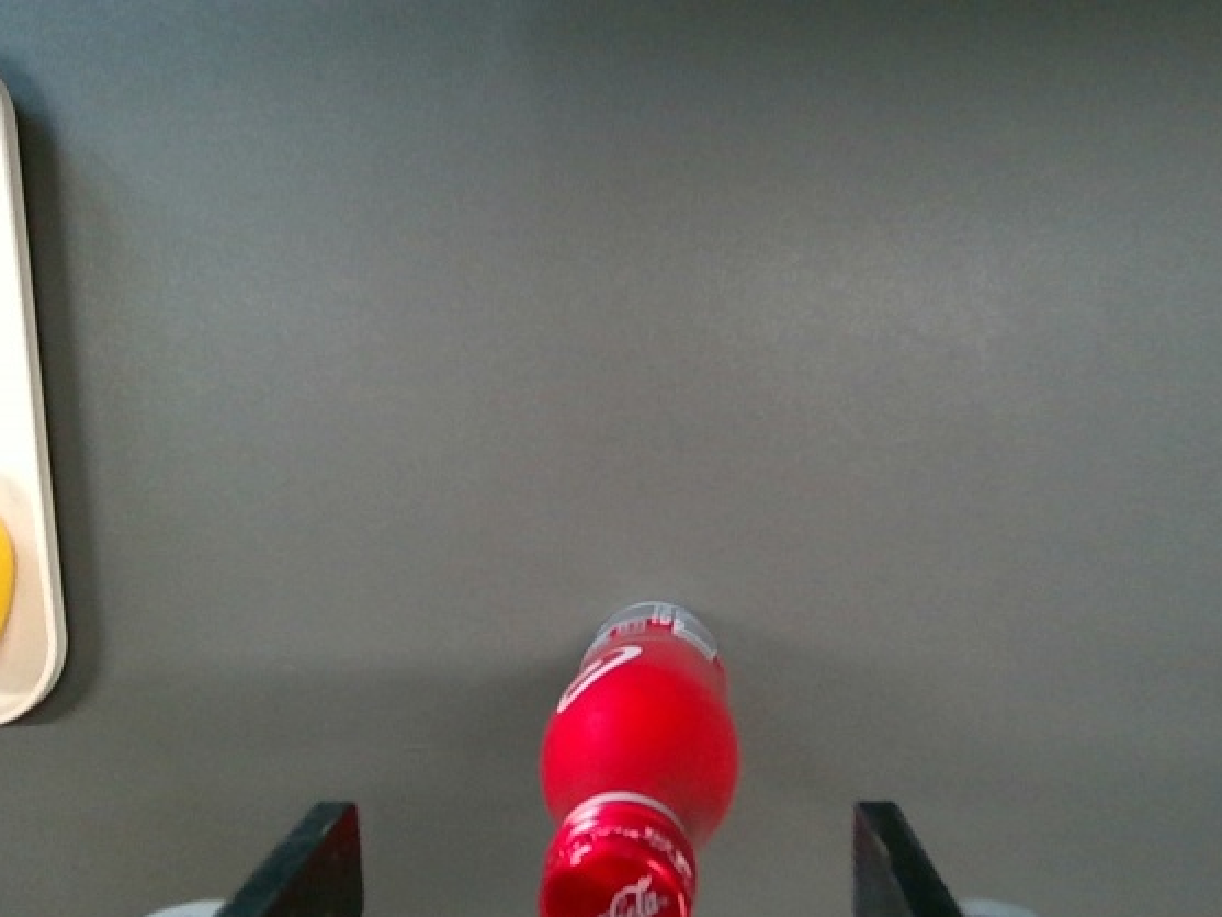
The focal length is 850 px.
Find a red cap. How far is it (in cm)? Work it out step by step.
Pixel: (619, 867)
Opposite edges: (542, 888), (694, 888)
Size in pixels = 694 - 542 = 152 px
Physical size: about 2.5 cm
Depth = focal length * physical size / size in pixels = 850 * 2.5 / 152 = 14.0 cm
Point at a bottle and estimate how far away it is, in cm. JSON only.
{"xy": [637, 740], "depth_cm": 18.3}
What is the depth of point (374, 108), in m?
0.313
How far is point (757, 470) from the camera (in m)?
0.316
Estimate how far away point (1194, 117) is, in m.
0.305
